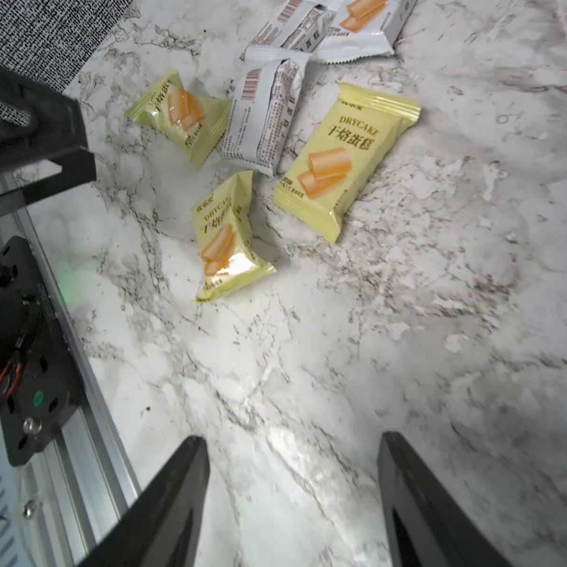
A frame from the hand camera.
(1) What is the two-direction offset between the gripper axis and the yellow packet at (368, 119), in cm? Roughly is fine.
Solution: 4 centimetres to the right, 8 centimetres up
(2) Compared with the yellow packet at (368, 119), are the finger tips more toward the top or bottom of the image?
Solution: bottom
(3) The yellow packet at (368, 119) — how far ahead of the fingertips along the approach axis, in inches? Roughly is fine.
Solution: 6 inches
